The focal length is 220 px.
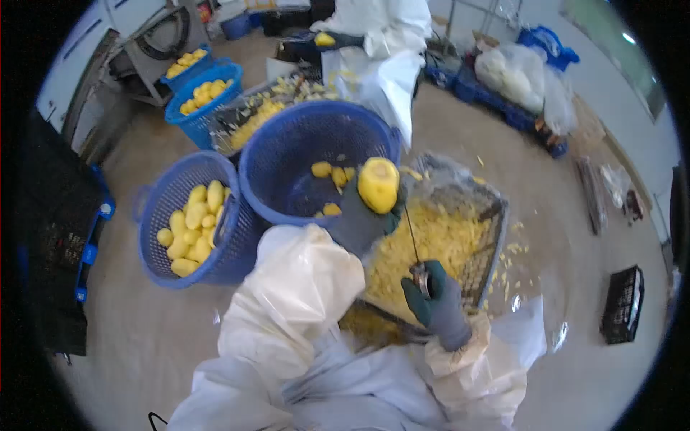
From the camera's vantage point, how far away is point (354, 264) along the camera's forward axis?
29.5 centimetres

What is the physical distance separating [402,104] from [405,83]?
2.68 inches

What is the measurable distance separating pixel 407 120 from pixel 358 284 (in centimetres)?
42.9

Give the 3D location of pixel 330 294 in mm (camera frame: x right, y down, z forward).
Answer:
(-31, 114, 312)

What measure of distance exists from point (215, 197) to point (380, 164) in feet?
2.07

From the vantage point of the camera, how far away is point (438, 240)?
2.458ft

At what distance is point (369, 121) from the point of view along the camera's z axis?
64.9 centimetres

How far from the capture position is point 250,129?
0.90 meters

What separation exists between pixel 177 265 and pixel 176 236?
102mm

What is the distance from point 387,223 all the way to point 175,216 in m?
0.77

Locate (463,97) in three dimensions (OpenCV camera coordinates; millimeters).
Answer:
(672, -724, 1056)

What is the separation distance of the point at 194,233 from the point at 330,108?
622 mm

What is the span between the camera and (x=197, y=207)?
2.098 ft

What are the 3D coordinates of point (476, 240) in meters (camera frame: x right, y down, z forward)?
(0.434, 0.079, 0.677)

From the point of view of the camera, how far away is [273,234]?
0.38m

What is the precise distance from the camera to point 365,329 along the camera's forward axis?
62.8cm

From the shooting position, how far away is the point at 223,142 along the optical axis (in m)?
0.76

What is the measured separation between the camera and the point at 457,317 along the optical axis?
0.28m
